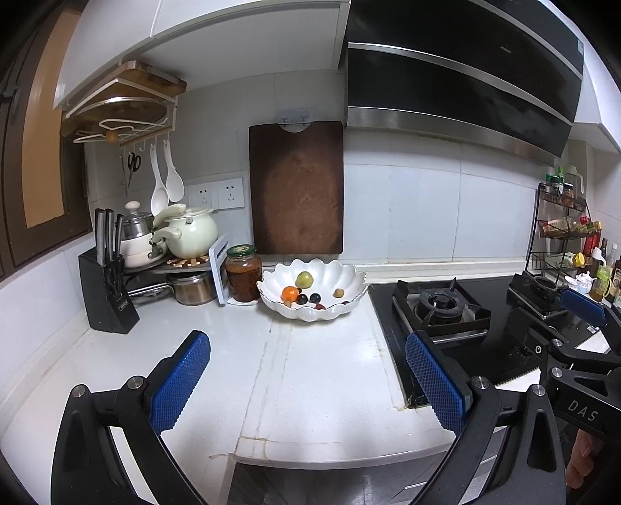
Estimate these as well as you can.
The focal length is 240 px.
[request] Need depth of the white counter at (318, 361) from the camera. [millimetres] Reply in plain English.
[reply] In this image, the depth of the white counter at (318, 361) is roughly 433 mm.
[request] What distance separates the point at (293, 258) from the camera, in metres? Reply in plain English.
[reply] The z-distance from the camera to the point at (293, 258) is 0.758 m.
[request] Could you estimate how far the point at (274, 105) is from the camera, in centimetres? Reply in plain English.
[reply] The point at (274, 105) is at a depth of 58.1 cm.
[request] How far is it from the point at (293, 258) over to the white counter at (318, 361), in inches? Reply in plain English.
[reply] The actual distance between the point at (293, 258) and the white counter at (318, 361) is close to 15.4 in.
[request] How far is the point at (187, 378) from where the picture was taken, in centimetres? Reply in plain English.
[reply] The camera sees the point at (187, 378) at a depth of 8.2 cm.
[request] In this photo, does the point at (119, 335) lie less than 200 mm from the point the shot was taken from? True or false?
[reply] false
